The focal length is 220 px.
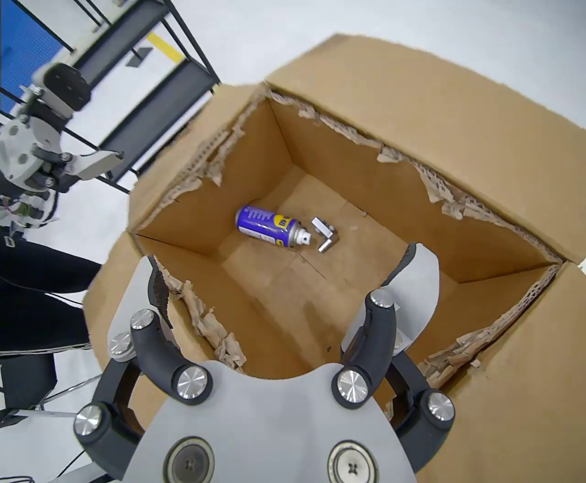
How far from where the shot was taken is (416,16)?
1157 mm

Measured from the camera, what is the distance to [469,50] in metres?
1.01

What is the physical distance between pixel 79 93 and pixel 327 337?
0.44 metres

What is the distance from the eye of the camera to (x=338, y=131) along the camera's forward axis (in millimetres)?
207

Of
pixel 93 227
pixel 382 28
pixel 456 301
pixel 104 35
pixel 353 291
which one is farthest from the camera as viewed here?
pixel 93 227

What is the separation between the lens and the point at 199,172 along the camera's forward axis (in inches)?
10.03

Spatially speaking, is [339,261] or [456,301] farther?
[339,261]

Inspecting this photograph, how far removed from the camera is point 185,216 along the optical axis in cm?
28.3

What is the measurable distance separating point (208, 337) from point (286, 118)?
248 millimetres

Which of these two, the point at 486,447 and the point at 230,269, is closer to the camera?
the point at 486,447

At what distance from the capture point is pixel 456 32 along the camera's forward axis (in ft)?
3.46

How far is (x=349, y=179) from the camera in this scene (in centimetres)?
27.0

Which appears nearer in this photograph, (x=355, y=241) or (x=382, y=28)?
(x=355, y=241)

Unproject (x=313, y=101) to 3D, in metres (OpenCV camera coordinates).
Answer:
(0.030, -0.132, 0.212)

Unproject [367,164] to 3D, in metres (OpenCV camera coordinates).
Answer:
(0.084, -0.070, 0.216)

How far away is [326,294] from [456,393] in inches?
7.47

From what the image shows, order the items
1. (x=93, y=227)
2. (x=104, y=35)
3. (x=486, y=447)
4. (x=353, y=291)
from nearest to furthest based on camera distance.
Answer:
1. (x=486, y=447)
2. (x=353, y=291)
3. (x=104, y=35)
4. (x=93, y=227)

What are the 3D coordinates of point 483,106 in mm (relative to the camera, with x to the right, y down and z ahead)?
(169, -108, 167)

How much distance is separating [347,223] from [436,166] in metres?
0.17

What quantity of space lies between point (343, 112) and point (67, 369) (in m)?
2.06

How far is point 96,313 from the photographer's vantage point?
0.783 feet

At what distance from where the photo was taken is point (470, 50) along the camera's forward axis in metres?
1.01

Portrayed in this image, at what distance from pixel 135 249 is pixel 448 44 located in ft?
5.54
